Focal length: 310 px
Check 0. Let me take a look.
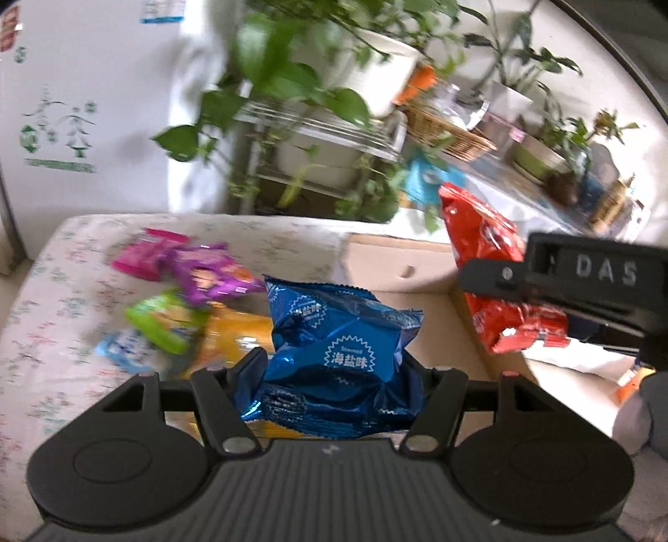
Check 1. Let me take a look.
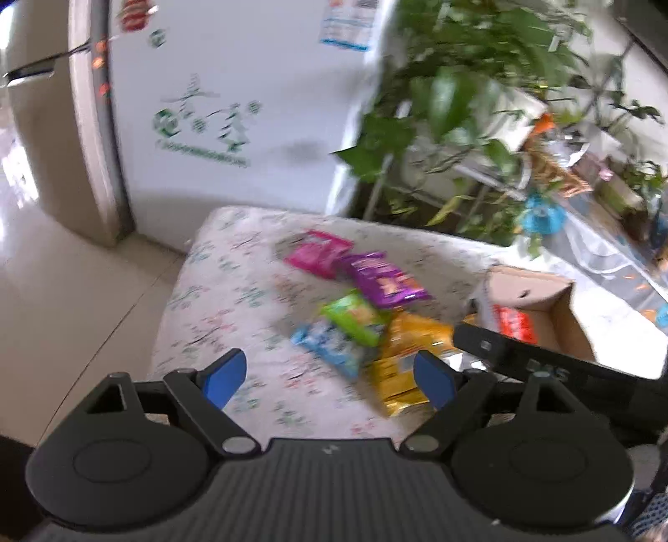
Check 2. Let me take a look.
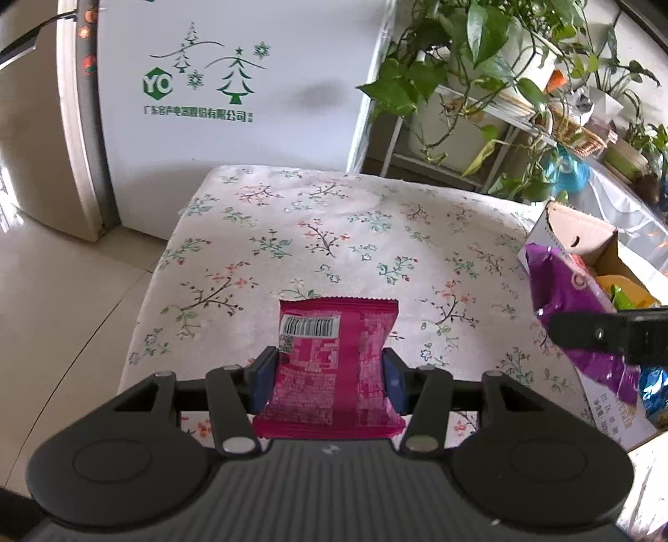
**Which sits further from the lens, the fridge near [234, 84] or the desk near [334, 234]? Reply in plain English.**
The fridge, by depth.

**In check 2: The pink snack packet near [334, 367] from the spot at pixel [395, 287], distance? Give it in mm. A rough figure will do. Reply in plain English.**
My estimate is 143 mm.

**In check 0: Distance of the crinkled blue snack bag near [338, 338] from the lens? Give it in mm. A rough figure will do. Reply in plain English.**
About 115 mm from the camera.

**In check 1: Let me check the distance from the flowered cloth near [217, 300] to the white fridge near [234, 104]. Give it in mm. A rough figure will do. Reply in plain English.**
About 302 mm.

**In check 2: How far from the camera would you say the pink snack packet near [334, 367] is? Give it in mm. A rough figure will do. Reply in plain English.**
Around 141 mm.

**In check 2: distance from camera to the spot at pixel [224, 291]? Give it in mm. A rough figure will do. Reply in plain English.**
Estimated at 231 mm.

